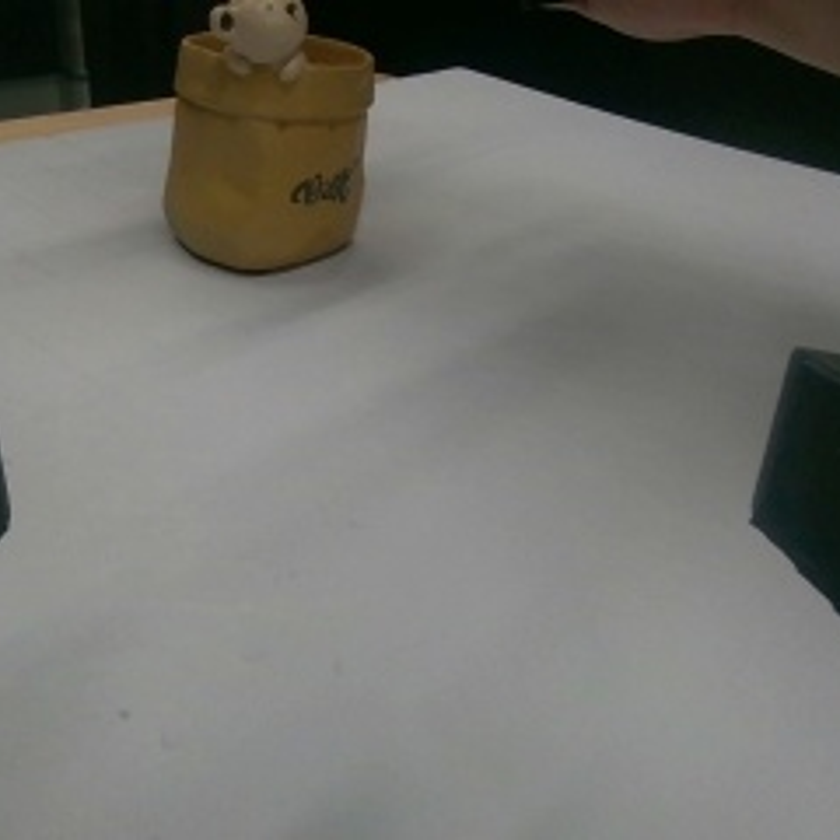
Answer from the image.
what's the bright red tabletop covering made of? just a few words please it's white or grey, not red
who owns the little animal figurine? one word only unknown
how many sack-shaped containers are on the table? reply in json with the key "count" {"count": 1}
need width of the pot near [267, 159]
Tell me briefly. Somewhere near 74mm.
